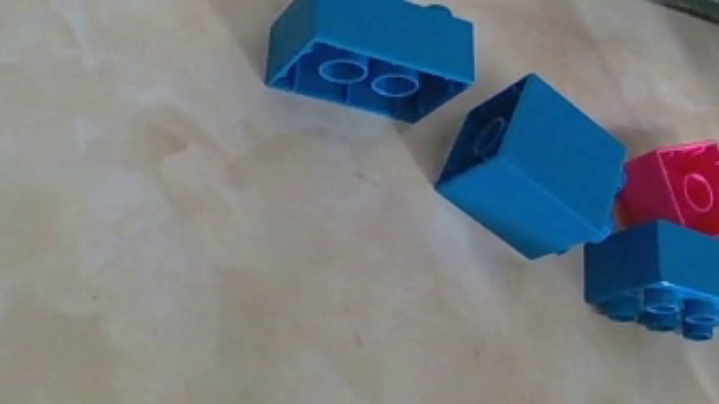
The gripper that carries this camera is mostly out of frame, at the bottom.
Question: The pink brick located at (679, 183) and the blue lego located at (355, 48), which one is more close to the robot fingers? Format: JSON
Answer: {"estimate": "blue lego"}

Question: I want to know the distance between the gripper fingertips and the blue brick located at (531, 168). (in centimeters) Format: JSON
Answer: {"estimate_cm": 13.7}

